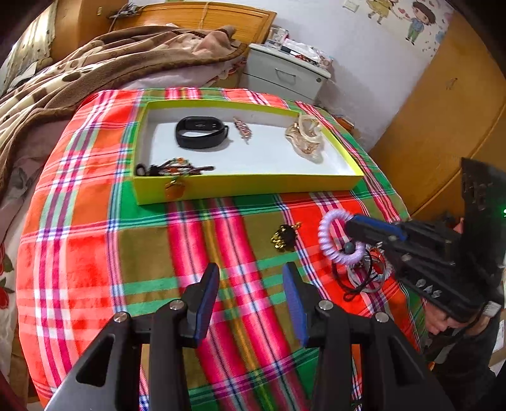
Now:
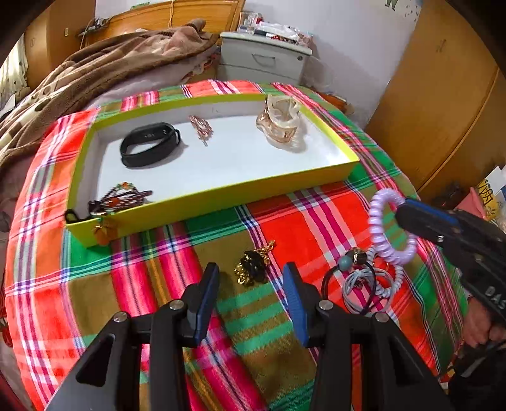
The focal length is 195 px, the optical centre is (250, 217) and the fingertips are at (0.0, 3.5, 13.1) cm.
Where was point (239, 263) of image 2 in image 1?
[275, 233]
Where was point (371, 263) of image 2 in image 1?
[368, 250]
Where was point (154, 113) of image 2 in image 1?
[203, 108]
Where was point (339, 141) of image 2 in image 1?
[349, 159]
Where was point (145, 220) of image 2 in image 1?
[206, 188]
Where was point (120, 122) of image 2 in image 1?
[172, 108]
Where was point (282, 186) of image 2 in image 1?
[306, 184]
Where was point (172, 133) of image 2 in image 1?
[223, 127]
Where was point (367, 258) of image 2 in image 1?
[366, 246]
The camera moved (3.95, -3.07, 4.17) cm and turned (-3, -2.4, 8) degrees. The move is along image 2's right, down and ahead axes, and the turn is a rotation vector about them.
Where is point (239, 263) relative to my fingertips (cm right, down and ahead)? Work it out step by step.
In image 1: (275, 233)
Lens distortion: small
Corrected for the turn = (275, 233) rotated by (3, 2.4, -8) degrees = (285, 219)
Disparity in x = 285 - 239 = 46 px
Pixels from centre = 285 - 250 = 35 px
Depth = (focal length * move right - pixels from centre * move ahead) / disparity = (195 * 3.95 - 35 * 4.17) / 46 = (770.25 - 145.95) / 46 = 624.3 / 46 = 13.6 cm
Right of the camera = (x - centre x) * depth / focal length = (239 - 250) * 13.6 / 195 = -0.8 cm
Down from the camera = (y - centre y) * depth / focal length = (263 - 217) * 13.6 / 195 = 3.2 cm
From the fingertips = (right, down, depth) - fingertips = (-0.8, 3.2, 13.6) - (0.0, 3.5, 13.1) = (-0.8, -0.3, 0.5) cm
Would closing now pinch that exact spot? maybe
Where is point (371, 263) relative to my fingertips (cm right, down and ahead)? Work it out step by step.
In image 1: (368, 250)
Lens distortion: too large to triangulate
Depth ~ 14.8 cm
Right of the camera ~ 11.0 cm
Down from the camera ~ 4.2 cm
From the fingertips = (right, down, depth) - fingertips = (11.0, 4.2, 14.8) - (0.0, 3.5, 13.1) = (11.0, 0.7, 1.7) cm
Would closing now pinch that exact spot? no
